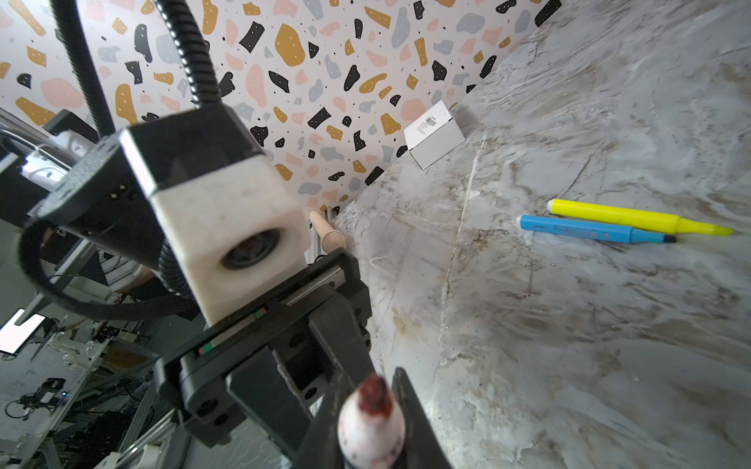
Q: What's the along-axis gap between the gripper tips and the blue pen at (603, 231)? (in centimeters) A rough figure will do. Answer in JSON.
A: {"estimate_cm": 15}
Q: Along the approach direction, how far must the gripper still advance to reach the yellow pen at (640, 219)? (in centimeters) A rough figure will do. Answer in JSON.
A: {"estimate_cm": 15}
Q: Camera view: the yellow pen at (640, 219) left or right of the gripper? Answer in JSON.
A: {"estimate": "right"}
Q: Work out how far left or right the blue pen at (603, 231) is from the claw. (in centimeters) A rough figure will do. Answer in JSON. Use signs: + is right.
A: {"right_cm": 21}
